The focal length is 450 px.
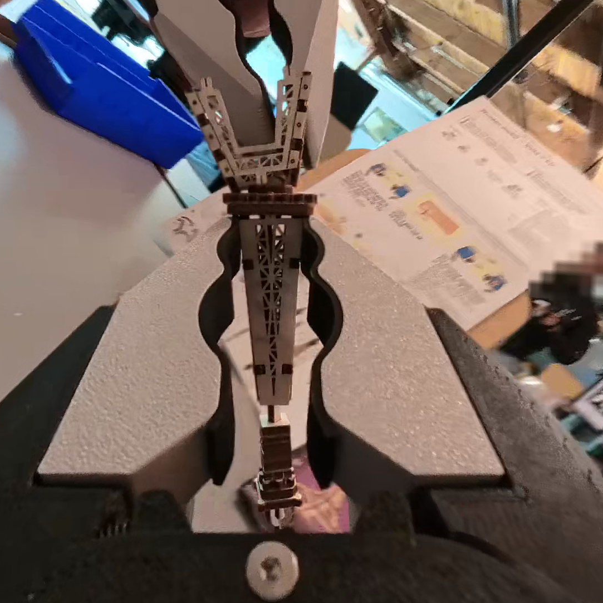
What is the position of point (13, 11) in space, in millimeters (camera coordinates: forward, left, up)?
(720, 521, 525)

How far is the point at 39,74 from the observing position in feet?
2.049

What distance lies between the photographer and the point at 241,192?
13.0 cm

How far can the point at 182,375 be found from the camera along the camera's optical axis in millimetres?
78

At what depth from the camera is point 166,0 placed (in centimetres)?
12.9

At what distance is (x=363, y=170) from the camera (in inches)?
25.76

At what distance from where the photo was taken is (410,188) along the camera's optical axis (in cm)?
63.9

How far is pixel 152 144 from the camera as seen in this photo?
768mm

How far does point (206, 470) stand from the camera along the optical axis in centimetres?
7.6

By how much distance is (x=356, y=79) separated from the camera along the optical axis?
2001 millimetres

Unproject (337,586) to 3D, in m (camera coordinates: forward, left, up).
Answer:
(0.052, -0.003, -0.030)

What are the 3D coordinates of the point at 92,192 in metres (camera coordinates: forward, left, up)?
(0.537, 0.266, 0.141)
